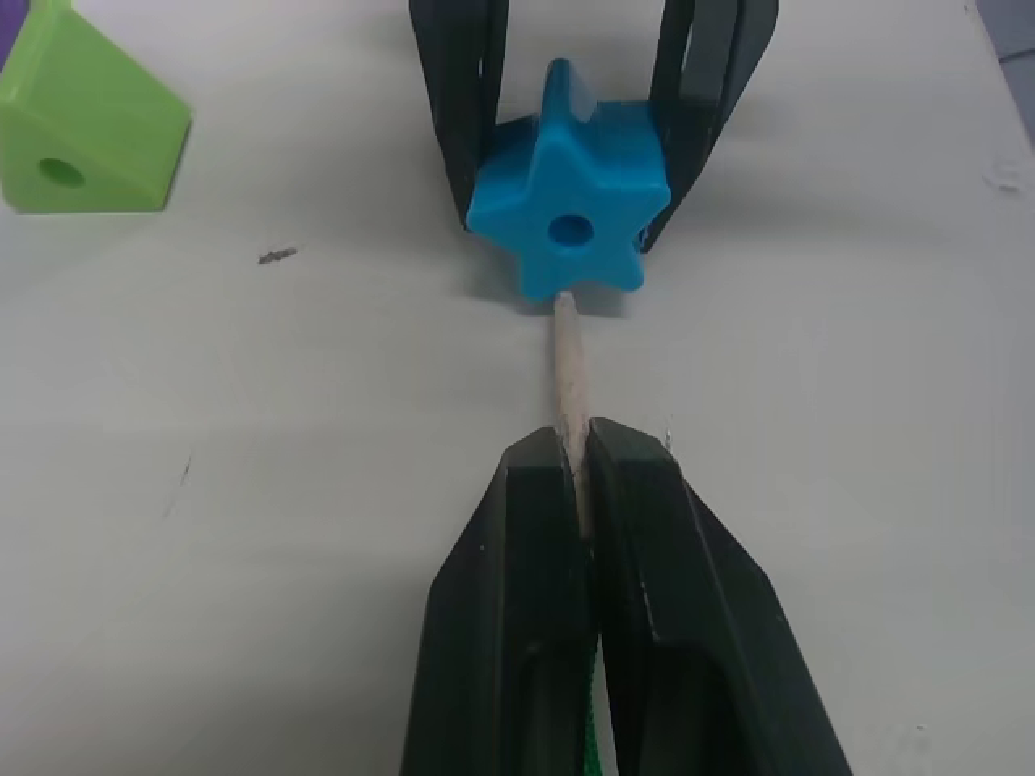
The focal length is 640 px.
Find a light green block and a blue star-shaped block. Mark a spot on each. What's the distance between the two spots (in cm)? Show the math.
Light green block: pixel (81, 120), depth ≈ 11.5 cm
Blue star-shaped block: pixel (568, 204), depth ≈ 9.6 cm
Offset in the image plane ≈ 9.0 cm
Depth offset = 11.5 - 9.6 = 1.9 cm
Distance = √(offset in the image plane² + depth offset²) = √(9.0² + 1.9²) = 9.2 cm
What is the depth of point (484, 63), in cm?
10.2
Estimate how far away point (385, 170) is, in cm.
13.2
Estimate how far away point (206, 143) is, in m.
0.138
